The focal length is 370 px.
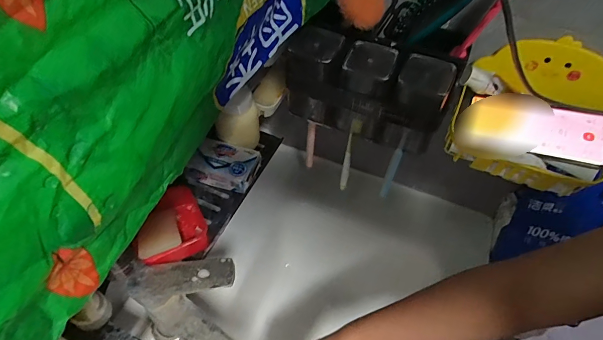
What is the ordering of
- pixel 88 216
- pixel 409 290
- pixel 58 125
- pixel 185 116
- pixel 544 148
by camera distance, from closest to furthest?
pixel 58 125 < pixel 88 216 < pixel 185 116 < pixel 544 148 < pixel 409 290

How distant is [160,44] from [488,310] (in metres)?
0.406

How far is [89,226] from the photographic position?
0.183 meters

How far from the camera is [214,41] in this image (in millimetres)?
246

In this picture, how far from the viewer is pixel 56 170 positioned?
0.161 m

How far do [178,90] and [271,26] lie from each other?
157 mm

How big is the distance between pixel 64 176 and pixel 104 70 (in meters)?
0.052

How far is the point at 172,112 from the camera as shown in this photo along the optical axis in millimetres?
230

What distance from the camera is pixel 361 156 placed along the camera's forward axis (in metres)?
0.638

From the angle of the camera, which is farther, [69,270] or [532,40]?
[532,40]

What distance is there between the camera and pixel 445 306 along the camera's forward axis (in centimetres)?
41.1

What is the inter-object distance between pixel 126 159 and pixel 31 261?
6.5cm

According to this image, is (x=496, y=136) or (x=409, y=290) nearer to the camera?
(x=496, y=136)

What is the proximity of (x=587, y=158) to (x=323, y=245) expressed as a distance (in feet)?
1.393

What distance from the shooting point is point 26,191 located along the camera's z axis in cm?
15.1

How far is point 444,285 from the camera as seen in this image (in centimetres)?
42.7

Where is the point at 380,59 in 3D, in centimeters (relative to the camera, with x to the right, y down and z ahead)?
(9.9, -13.9, 46.5)

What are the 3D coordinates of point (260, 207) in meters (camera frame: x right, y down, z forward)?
(-0.077, 0.070, 0.692)

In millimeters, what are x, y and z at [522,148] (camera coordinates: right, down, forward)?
(283, -28, 471)

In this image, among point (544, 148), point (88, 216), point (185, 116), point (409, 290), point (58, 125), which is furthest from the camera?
point (409, 290)

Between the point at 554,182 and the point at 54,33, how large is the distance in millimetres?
536

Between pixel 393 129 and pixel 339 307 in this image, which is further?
pixel 339 307

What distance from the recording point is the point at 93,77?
0.167m
